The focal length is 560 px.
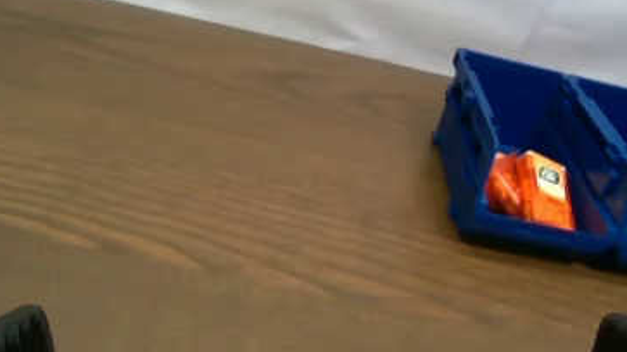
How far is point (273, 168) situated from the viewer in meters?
0.418

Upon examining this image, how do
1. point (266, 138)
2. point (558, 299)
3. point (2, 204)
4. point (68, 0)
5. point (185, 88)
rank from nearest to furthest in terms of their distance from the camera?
point (2, 204), point (558, 299), point (266, 138), point (185, 88), point (68, 0)

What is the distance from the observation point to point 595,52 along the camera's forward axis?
0.582m

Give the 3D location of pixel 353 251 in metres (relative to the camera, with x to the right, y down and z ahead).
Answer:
(0.026, 0.048, 0.365)

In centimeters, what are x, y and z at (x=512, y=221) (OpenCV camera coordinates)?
(13.1, 3.0, 37.1)

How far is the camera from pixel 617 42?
1.885 feet

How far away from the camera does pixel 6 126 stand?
0.388m

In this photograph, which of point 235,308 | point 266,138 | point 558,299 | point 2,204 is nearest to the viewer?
point 235,308

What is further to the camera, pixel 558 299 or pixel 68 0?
pixel 68 0

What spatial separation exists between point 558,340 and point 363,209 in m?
0.146

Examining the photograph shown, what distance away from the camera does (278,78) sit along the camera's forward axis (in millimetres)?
533

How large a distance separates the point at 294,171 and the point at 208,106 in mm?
103

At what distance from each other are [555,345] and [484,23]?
351 mm

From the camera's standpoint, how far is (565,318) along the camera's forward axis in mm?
355

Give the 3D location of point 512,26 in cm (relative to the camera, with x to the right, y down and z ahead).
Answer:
(20.6, -15.5, 57.1)

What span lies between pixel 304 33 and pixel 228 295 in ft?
1.176

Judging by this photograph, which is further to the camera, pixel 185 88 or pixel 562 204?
pixel 185 88

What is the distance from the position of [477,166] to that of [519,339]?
11.1 centimetres

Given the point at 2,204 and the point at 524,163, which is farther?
the point at 524,163

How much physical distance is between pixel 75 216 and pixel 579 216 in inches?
13.36

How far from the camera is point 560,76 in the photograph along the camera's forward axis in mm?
462

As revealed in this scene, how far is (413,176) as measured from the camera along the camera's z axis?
0.447 m

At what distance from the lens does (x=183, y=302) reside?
0.305 m
